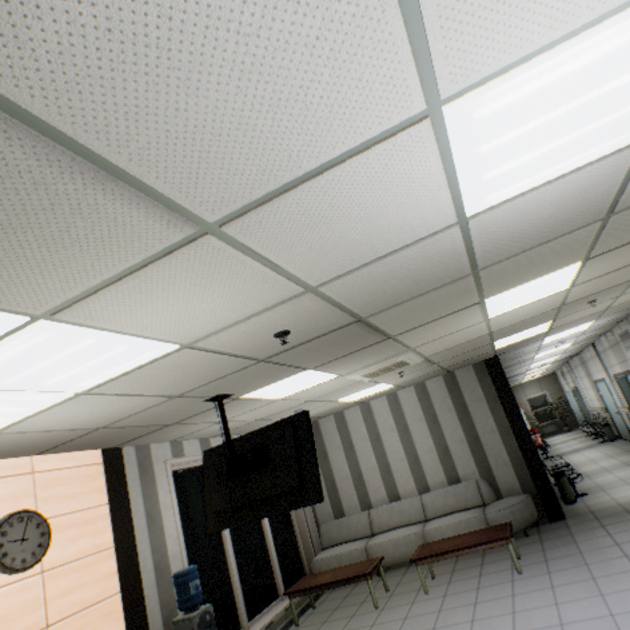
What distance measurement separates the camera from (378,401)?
9470 mm

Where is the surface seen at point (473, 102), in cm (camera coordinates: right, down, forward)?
(58, -77, 154)

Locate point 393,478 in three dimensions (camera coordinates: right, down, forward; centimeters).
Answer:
(172, 354, 899)

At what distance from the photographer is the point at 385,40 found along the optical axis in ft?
4.02

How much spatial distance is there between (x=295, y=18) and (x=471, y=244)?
6.68 ft

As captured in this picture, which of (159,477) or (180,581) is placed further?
(159,477)

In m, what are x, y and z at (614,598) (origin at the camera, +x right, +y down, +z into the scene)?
(3.24, 3.07, 4.23)

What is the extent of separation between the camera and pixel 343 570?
7107 mm

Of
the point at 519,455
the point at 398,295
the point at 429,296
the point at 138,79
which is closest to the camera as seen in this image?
the point at 138,79

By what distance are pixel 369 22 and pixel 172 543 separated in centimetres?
661

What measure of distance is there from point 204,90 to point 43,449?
4.78 m

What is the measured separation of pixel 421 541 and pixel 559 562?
2.66 meters

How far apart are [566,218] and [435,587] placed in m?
6.08

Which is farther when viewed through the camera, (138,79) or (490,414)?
(490,414)

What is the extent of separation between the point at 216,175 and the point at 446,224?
54.1 inches

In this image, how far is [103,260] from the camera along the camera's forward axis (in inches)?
73.6

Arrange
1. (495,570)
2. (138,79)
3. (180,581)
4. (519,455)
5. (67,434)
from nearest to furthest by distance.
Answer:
(138,79) → (67,434) → (180,581) → (495,570) → (519,455)

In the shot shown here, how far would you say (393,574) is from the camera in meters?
7.78

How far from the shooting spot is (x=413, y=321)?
4.14m

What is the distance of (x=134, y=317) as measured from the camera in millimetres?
2428

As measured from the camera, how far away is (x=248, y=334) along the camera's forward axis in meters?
3.19

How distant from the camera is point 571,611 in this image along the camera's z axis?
4281 mm
